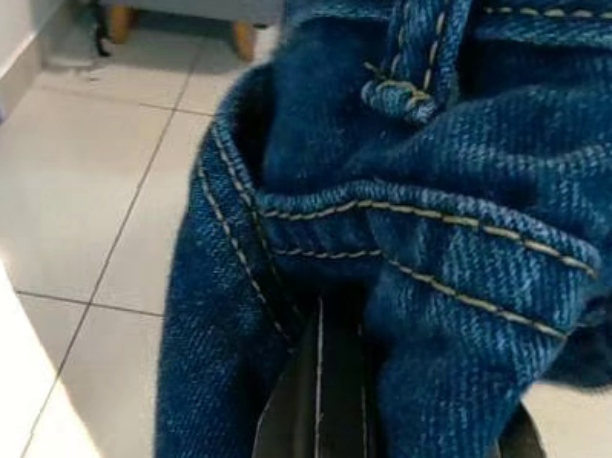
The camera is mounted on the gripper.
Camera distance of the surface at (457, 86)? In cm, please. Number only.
8.1
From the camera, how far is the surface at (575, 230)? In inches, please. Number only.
2.6
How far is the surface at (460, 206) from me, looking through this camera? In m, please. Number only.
0.069
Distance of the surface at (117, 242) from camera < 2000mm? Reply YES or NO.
YES
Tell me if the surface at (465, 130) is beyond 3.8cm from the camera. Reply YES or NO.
YES
